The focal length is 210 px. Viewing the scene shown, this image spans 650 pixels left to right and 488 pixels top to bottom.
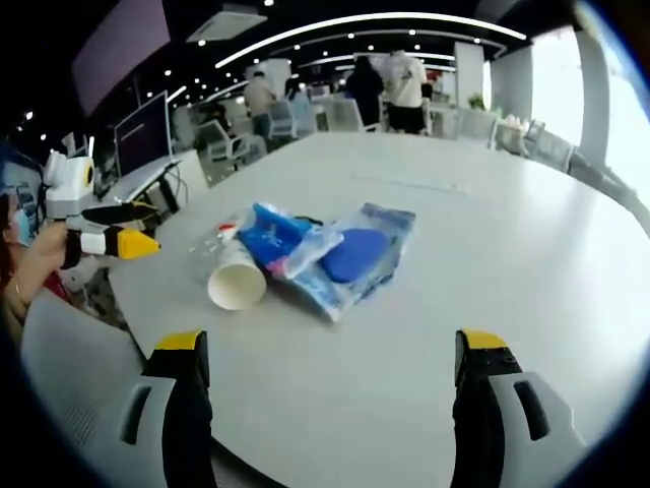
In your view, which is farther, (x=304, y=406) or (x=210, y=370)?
(x=210, y=370)

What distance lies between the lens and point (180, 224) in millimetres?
460

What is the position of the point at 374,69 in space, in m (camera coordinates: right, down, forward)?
(0.548, -2.076, 1.989)

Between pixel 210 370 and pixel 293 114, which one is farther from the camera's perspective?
pixel 293 114

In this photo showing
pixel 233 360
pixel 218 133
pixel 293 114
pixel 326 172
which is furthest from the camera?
pixel 293 114

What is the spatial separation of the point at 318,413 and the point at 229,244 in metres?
0.232

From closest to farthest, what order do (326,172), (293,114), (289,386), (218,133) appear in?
(289,386) → (326,172) → (218,133) → (293,114)

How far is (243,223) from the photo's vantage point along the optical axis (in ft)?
1.053

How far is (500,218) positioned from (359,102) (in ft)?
8.206

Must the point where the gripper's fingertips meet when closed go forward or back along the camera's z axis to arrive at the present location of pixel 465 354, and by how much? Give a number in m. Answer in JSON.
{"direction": "back", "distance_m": 0.055}

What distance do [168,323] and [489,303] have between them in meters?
0.432

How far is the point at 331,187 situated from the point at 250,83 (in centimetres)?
334.1

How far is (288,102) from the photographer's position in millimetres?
2296

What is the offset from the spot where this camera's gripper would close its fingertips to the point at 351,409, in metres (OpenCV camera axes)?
(0.009, 0.095, 0.018)

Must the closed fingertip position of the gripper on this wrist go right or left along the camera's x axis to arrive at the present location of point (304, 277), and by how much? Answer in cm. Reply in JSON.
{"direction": "left", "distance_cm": 4.2}

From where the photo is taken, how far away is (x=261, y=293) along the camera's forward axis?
0.249 m

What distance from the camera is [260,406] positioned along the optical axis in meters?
0.151

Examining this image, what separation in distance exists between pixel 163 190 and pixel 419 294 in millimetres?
921

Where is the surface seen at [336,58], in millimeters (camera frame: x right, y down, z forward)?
(186, -4633, 4070)

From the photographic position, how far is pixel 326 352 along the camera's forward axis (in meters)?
0.196

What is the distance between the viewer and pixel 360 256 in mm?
287

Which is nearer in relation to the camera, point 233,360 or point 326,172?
point 233,360

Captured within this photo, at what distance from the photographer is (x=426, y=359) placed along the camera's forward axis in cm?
17.3

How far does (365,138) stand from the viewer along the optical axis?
886mm

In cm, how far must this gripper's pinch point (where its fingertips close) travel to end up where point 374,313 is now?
11.0

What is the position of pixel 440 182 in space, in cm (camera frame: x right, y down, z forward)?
(27.3, -14.0, 46.8)

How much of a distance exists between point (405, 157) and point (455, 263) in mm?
485
